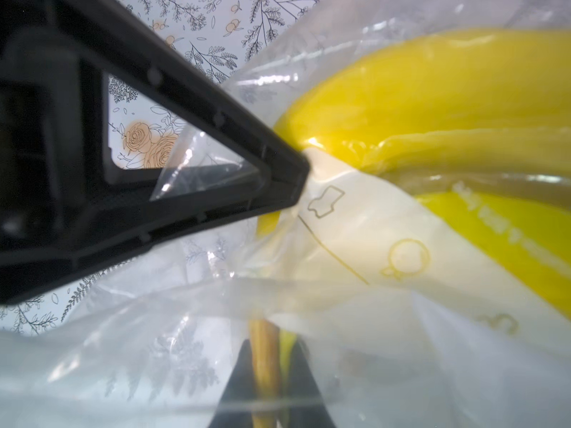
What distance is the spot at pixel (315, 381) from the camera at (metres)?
0.072 m
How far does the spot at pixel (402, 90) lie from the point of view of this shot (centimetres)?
7.8 cm
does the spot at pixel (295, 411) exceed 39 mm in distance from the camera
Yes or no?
yes
